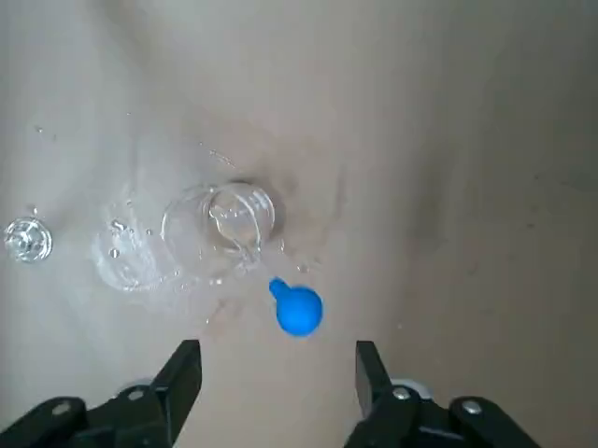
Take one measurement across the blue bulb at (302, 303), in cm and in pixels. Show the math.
Actual size ≈ 3.2 cm
Edges: (277, 310), (320, 299)
Size in the image = √((320 − 277)² + (310 − 299)²) = 44 px
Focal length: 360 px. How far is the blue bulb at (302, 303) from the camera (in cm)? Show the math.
Depth = focal length × actual size / size in the image = 360 × 3.2 / 44 = 26.2 cm
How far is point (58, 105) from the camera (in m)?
0.437
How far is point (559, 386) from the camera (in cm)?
45.8
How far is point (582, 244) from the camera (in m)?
0.428
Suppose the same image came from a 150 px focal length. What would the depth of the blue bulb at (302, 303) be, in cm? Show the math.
Depth = focal length × actual size / size in the image = 150 × 3.2 / 44 = 10.9 cm
